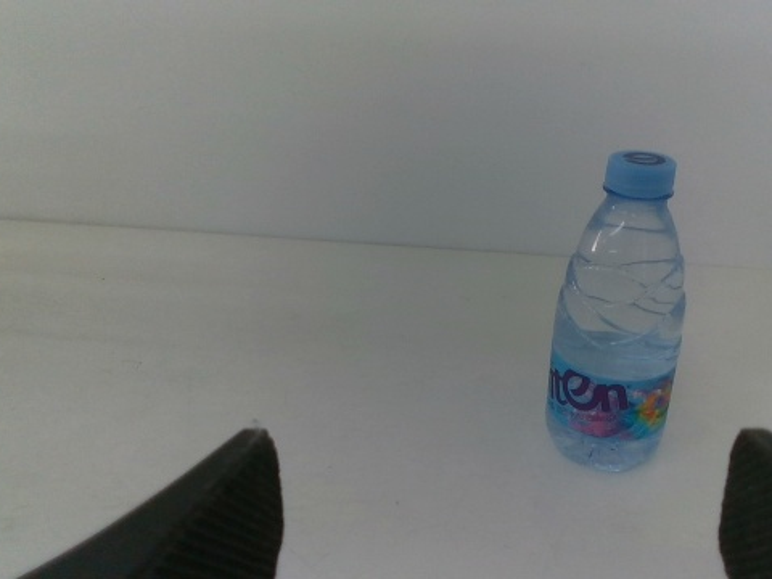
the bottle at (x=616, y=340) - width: 61 mm
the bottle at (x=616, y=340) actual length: 164 mm
